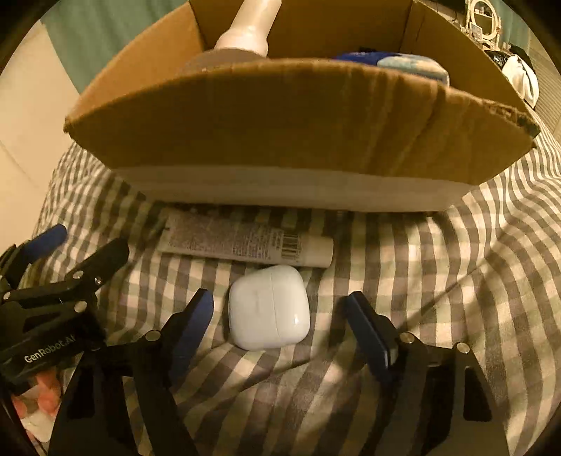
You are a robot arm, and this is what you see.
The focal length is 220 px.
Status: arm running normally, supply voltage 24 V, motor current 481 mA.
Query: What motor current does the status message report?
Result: The motor current is 481 mA.
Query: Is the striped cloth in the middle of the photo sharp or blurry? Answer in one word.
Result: Sharp
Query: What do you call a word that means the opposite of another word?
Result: An antonym
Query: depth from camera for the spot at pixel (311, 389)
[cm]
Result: 8.2
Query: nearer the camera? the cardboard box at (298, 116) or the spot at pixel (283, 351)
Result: cardboard box at (298, 116)
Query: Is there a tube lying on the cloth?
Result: Yes, there is one.
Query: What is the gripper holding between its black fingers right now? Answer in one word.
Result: Nothing
